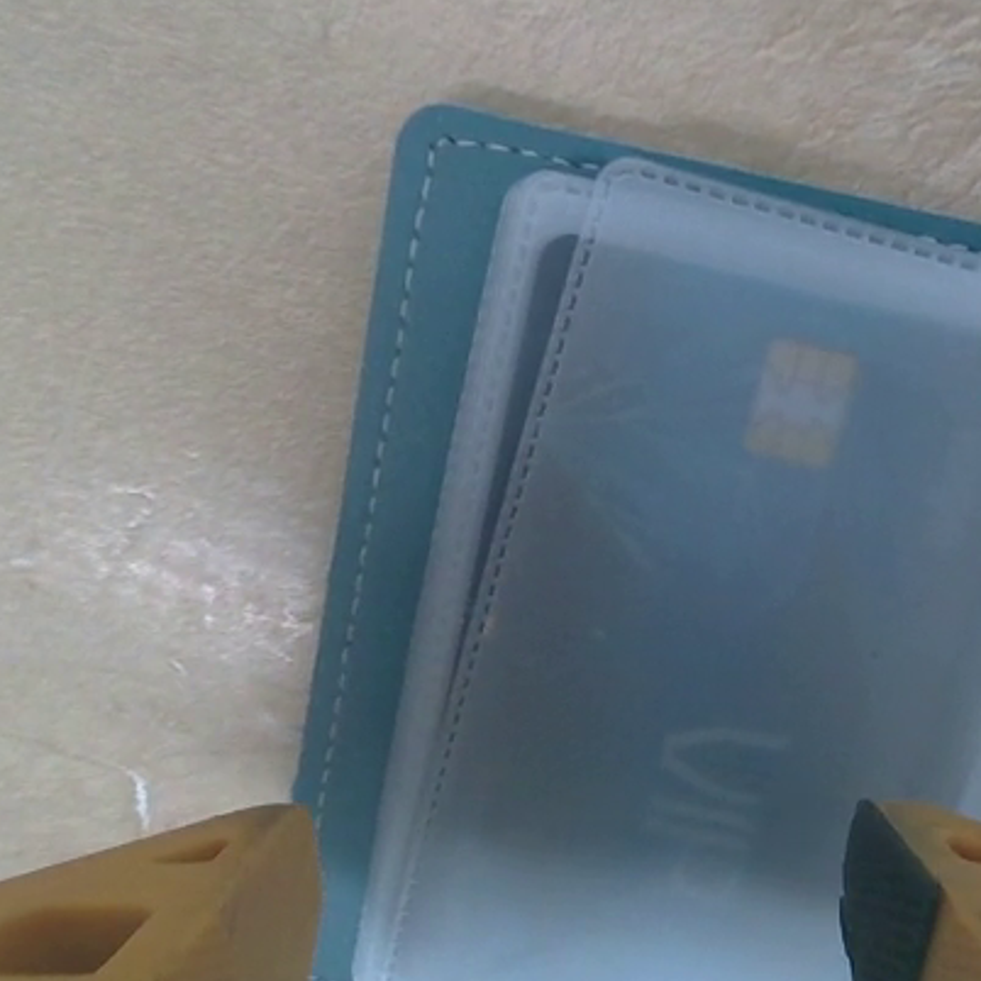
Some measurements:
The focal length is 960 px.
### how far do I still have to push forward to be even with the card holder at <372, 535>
Approx. 2.1 centimeters.

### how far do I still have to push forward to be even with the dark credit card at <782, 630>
Approx. 1.4 centimeters.

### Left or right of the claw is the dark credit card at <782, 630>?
I'd say right.

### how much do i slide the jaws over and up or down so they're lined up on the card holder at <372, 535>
You'd go 2.3 centimeters left and 2.3 centimeters up.

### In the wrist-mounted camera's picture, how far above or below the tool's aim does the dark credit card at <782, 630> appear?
I'd say 1.6 centimeters up.

